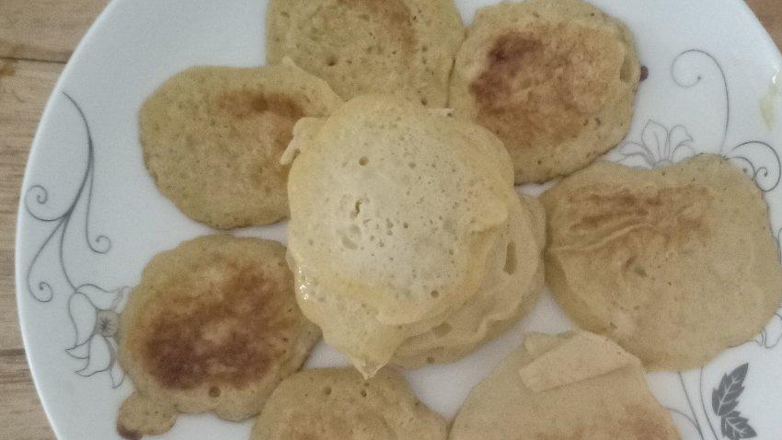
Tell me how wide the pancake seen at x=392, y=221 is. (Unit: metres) ~0.079 metres
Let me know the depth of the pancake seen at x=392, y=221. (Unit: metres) ~0.390 metres
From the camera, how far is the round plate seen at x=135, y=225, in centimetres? ~43.0 centimetres
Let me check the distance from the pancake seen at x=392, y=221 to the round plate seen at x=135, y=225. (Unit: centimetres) ~9.7 centimetres
